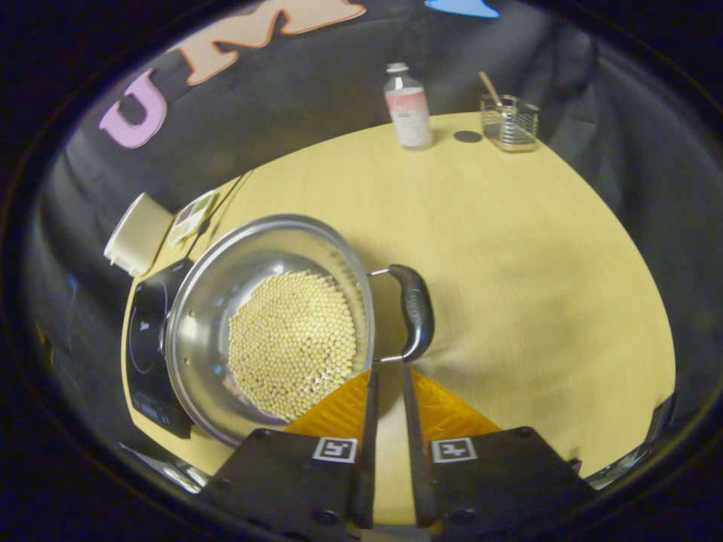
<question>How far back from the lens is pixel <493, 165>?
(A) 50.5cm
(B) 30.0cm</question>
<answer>(B) 30.0cm</answer>
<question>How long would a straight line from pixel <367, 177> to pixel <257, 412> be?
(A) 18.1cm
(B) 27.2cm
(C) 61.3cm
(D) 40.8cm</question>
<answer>(D) 40.8cm</answer>
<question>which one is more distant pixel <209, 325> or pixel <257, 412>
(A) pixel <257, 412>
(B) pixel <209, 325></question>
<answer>(B) pixel <209, 325></answer>
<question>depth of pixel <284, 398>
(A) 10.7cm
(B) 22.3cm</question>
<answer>(B) 22.3cm</answer>
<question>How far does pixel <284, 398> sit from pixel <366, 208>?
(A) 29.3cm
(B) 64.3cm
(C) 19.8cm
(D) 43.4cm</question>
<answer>(A) 29.3cm</answer>
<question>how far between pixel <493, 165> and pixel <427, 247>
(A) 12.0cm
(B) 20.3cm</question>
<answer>(B) 20.3cm</answer>
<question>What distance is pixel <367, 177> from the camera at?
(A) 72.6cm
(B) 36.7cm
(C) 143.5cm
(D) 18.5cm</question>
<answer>(B) 36.7cm</answer>
